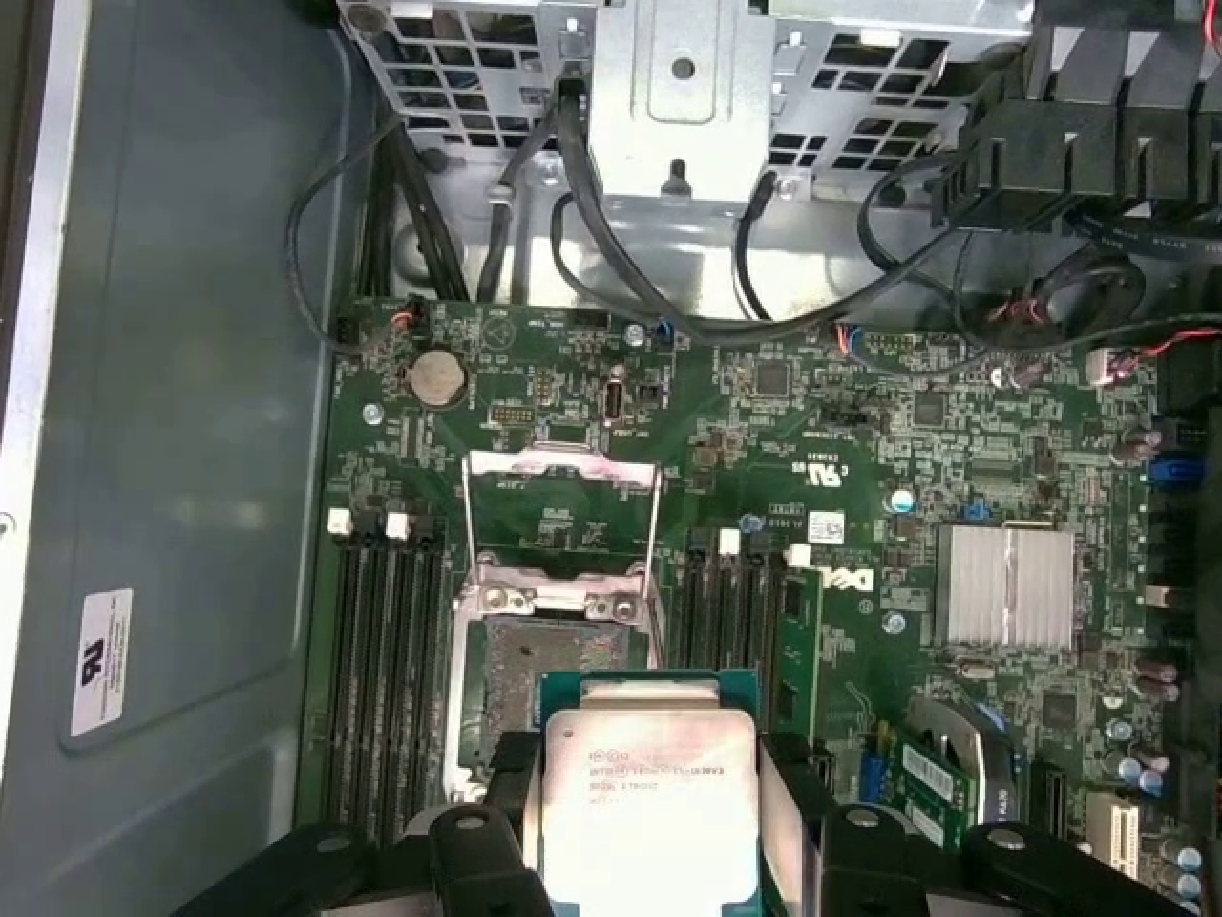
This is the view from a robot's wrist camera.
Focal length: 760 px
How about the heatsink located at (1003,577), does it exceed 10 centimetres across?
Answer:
No.
